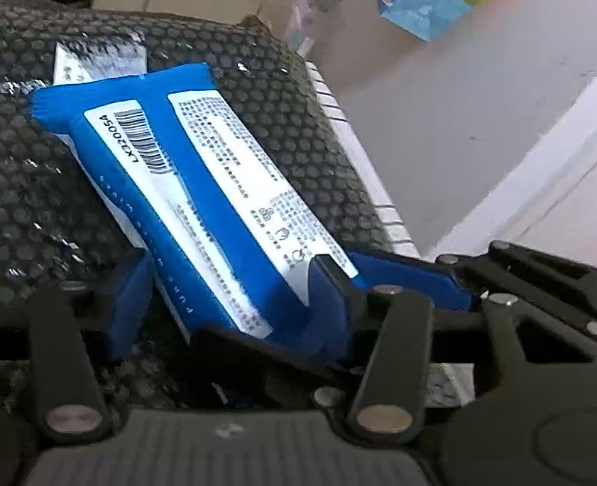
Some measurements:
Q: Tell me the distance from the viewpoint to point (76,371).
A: 72 millimeters.
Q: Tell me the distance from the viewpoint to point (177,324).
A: 160 millimeters.
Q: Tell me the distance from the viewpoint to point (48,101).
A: 155 millimeters.
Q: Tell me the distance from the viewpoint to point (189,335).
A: 153 millimeters.
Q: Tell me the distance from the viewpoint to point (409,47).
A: 811 millimeters.
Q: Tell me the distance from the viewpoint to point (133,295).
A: 123 millimeters.
